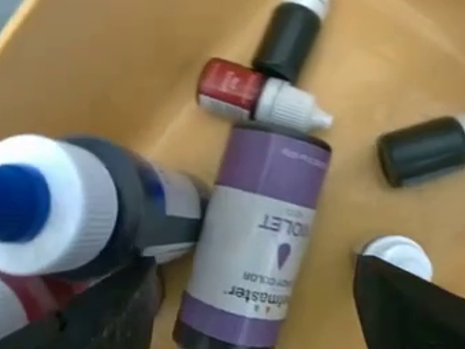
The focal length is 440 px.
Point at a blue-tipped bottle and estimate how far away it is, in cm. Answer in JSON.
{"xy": [63, 207], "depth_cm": 8.2}
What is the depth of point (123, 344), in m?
0.079
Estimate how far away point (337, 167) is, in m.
0.164
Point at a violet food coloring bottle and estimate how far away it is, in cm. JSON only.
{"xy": [250, 248], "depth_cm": 13.5}
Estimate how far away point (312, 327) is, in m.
0.163
